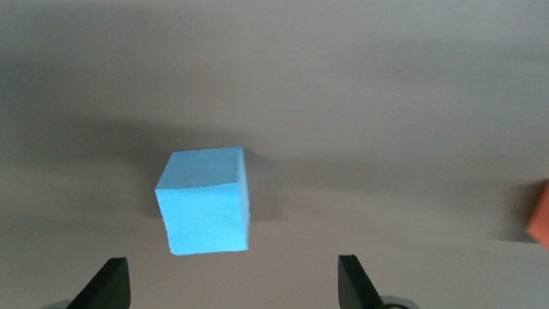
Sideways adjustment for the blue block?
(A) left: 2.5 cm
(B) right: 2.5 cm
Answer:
A
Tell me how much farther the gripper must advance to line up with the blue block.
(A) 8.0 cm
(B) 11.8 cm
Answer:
A
